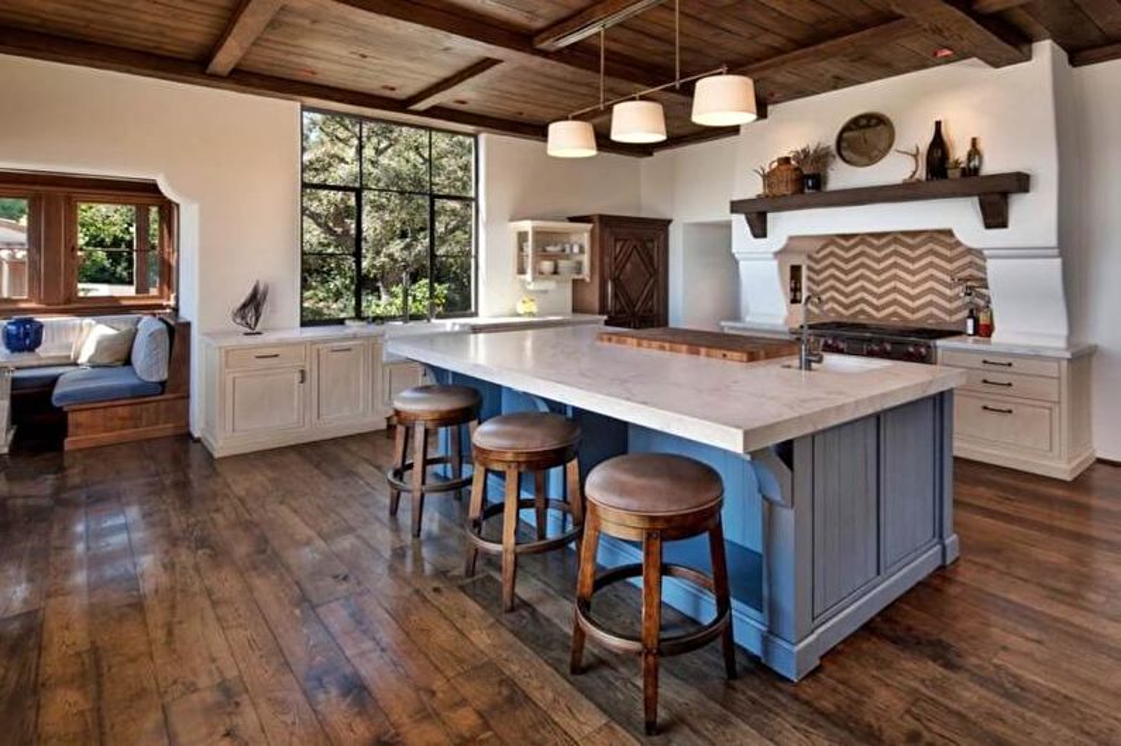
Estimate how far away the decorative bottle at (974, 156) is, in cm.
433.6
